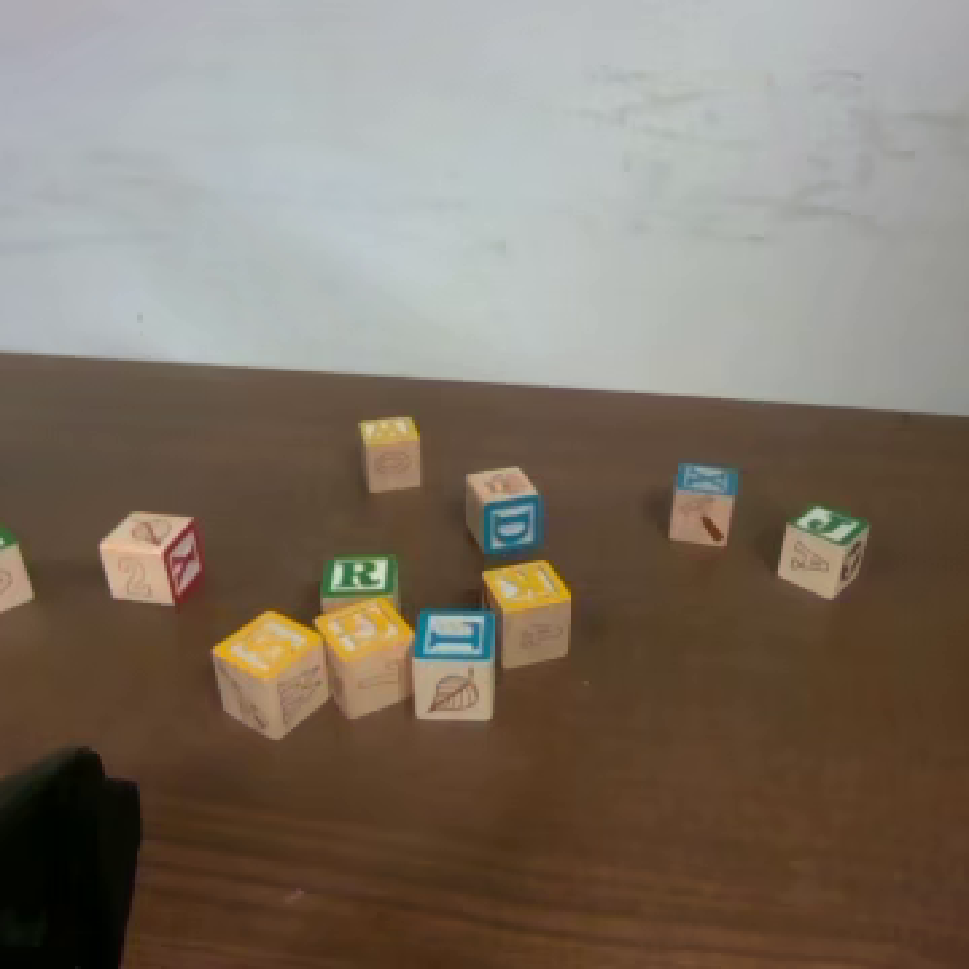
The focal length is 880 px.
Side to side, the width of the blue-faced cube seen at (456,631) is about 3.0cm.
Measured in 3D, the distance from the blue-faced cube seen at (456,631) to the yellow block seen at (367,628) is 3.5cm.
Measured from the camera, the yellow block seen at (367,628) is 34.1cm away.
